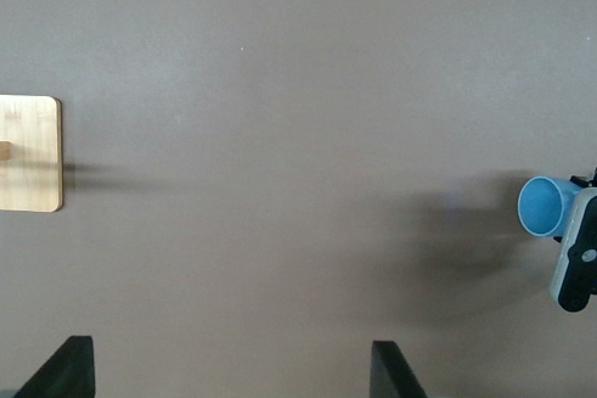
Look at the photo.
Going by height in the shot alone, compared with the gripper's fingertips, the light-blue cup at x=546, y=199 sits higher.
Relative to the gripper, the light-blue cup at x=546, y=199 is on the right.
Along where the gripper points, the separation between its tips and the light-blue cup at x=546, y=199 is 32.6 centimeters.
